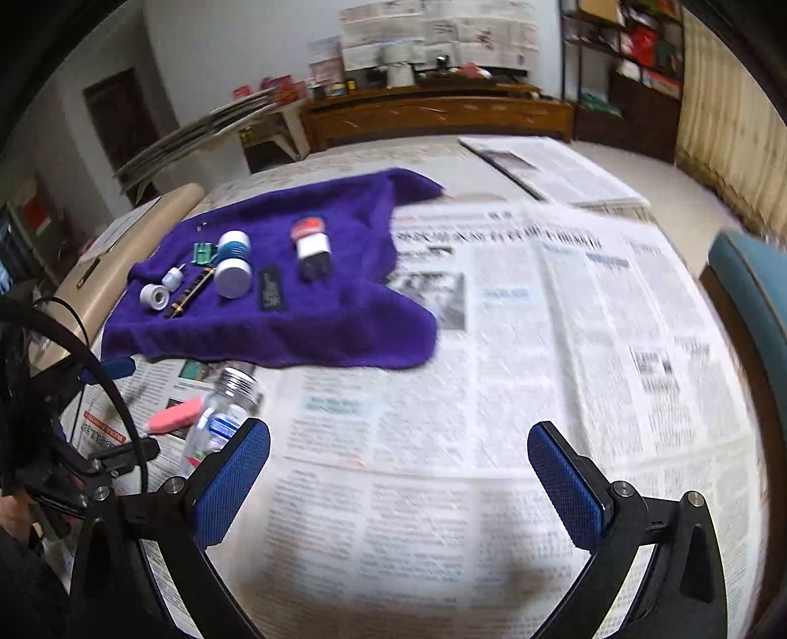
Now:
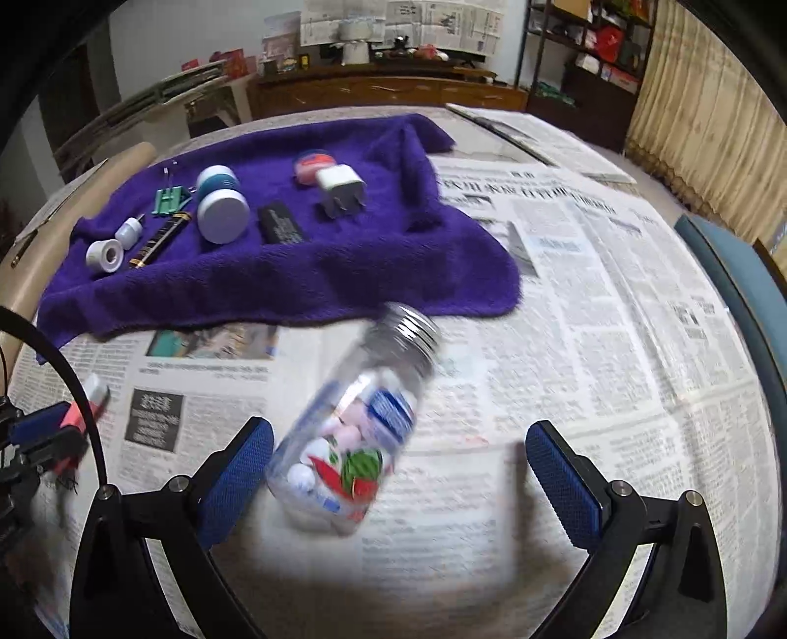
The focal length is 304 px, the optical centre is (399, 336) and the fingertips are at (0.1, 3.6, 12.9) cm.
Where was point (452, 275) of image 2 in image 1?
[367, 337]
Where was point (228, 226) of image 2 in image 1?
[236, 287]
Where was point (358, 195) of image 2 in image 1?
[324, 263]
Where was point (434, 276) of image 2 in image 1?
[351, 338]
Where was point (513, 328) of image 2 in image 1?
[418, 379]
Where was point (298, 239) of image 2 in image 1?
[276, 302]
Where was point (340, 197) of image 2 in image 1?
[311, 264]
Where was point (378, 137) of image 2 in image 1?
[363, 196]
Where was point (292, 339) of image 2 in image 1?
[264, 376]
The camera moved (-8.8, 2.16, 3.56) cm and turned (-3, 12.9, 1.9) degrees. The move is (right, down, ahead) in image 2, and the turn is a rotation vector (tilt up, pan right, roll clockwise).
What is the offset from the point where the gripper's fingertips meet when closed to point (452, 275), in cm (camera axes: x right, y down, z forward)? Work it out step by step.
Match in image 1: (367, 337)
Lens distortion: small
With the camera's turn undone = (367, 337) rotated by (3, -12.9, -1.9) degrees = (295, 323)
Shift in x = 295 - 452 = -157 px
Pixels from centre = 295 - 399 = -104 px
Depth = (focal length * move right - pixels from centre * move ahead) / shift = (304 * (-8.8) - (-104) * 3.56) / (-157) = (-2675.2 - (-370.24)) / (-157) = -2304.96 / (-157) = 14.7 cm
Right of the camera = (x - centre x) * depth / focal length = (452 - 399) * 14.7 / 304 = 2.6 cm
Down from the camera = (y - centre y) * depth / focal length = (275 - 336) * 14.7 / 304 = -2.9 cm
Offset = (right, down, depth) - fingertips = (2.6, -2.9, 14.7) - (0.1, 3.6, 12.9) = (2.5, -6.5, 1.8) cm
Between the fingers? no
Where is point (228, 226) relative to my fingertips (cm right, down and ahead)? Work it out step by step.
Match in image 1: (236, 287)
Lens distortion: significant, but it mostly cancels in the depth
With the camera's turn undone = (236, 287) rotated by (3, -12.9, -1.9) degrees = (129, 268)
Shift in x = 129 - 228 = -99 px
Pixels from centre = 129 - 399 = -270 px
Depth = (focal length * move right - pixels from centre * move ahead) / shift = (304 * (-8.8) - (-270) * 3.56) / (-99) = (-2675.2 - (-961.2)) / (-99) = -1714 / (-99) = 17.3 cm
Right of the camera ≈ -11.5 cm
Down from the camera ≈ -7.5 cm
Offset = (right, down, depth) - fingertips = (-11.5, -7.5, 17.3) - (0.1, 3.6, 12.9) = (-11.6, -11.1, 4.4) cm
Between the fingers? no
